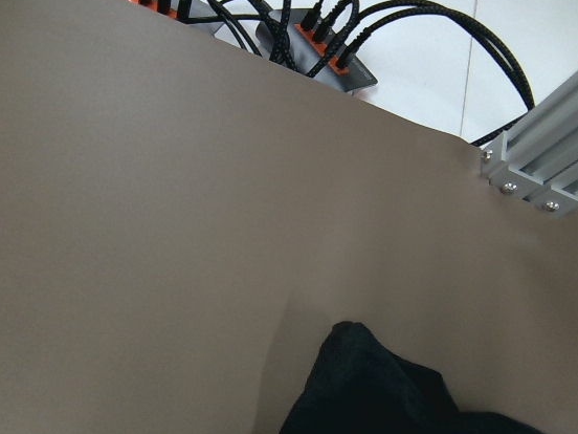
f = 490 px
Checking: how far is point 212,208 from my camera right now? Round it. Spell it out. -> twenty-seven centimetres
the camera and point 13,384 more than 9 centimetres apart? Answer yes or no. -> yes
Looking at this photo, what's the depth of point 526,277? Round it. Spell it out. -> thirty-two centimetres
